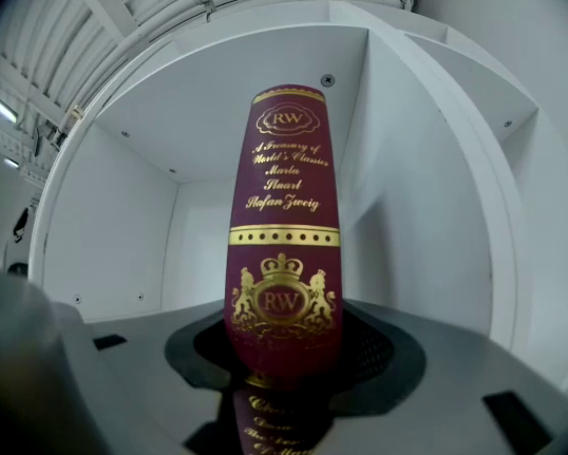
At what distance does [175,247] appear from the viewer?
0.322 metres

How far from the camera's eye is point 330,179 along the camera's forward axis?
2.67 inches

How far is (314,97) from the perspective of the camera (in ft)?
0.252

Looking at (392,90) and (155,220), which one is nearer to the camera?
(392,90)

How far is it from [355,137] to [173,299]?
43.3cm

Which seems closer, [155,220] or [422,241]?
[422,241]

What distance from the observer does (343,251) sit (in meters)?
0.245

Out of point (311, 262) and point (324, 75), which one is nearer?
point (311, 262)

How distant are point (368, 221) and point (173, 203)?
41.1cm

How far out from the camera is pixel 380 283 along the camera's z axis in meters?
0.107

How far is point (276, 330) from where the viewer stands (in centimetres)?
5.2

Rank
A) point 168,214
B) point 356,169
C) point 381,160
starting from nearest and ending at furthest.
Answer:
point 381,160 < point 356,169 < point 168,214

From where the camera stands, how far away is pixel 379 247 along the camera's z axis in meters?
0.112

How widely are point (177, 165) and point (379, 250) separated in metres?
0.369

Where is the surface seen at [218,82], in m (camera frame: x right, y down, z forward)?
(-0.075, -0.155, 0.130)

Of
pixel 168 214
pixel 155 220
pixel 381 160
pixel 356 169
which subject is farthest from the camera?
pixel 168 214

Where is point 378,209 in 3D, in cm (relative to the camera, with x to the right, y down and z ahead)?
(7.5, -1.4, 11.3)

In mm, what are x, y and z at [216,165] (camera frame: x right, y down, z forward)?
(-130, -118, 286)

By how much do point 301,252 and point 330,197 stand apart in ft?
0.091

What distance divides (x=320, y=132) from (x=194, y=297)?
0.345m

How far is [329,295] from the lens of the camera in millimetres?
58

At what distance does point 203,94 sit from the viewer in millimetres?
143

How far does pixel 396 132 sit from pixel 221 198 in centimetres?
31.9
